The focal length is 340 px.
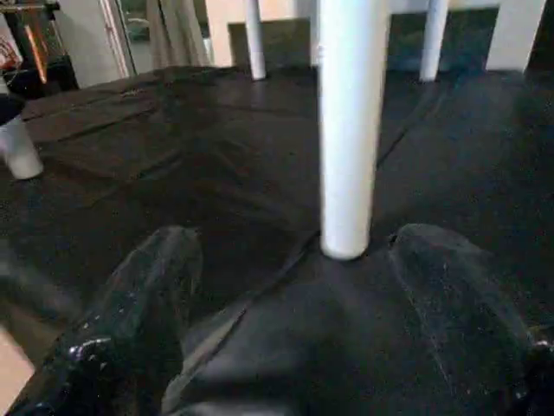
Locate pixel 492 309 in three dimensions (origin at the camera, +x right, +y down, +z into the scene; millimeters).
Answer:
(43, 19, 67)

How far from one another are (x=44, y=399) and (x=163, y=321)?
23mm

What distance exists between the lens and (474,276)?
0.238 feet

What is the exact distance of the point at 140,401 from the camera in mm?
65

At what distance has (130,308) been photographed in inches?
2.51

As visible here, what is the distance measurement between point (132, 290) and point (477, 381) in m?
0.075

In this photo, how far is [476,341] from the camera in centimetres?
7.2

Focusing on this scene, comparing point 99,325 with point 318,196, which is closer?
point 99,325

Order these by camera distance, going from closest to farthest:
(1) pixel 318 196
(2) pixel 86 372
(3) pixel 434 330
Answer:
(2) pixel 86 372 → (3) pixel 434 330 → (1) pixel 318 196

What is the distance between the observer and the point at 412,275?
0.090 meters

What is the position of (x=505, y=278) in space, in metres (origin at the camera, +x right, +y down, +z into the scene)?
(0.048, 0.014, 0.071)

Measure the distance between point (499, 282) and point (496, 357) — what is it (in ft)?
0.049

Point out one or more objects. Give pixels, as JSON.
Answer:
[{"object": "white cup", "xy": [18, 147]}, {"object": "leg", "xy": [349, 130]}]

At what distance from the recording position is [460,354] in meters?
0.076

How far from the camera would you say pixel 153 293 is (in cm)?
6.8

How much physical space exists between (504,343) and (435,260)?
0.022 metres

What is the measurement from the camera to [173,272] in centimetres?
7.6

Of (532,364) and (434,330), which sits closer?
(532,364)
